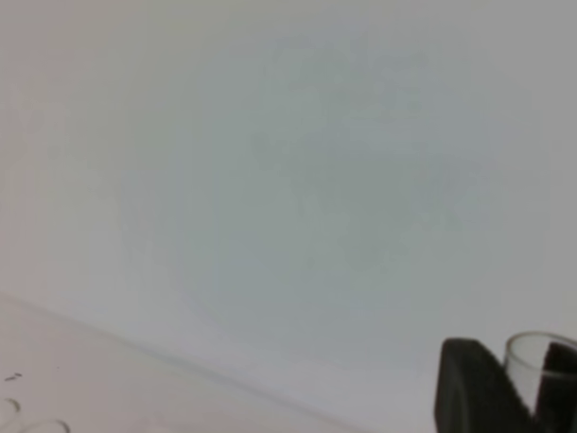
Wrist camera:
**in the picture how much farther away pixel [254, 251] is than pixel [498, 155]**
About 9.5 centimetres.

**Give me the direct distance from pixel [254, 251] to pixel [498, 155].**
About 17.7 centimetres.

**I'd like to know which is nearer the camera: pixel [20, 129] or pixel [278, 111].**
Pixel [278, 111].

